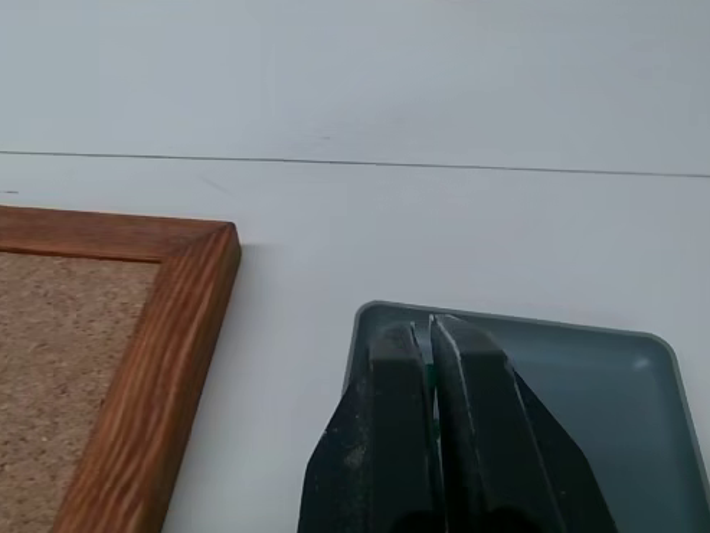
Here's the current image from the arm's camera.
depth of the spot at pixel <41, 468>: 0.14 m
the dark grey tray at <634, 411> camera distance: 0.16 m
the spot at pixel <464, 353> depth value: 0.08 m
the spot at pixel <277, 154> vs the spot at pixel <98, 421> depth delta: 0.09 m
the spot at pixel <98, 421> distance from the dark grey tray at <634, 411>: 0.15 m
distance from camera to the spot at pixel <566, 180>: 0.24 m
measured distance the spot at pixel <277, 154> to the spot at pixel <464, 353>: 0.18 m
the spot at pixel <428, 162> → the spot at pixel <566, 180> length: 0.06 m
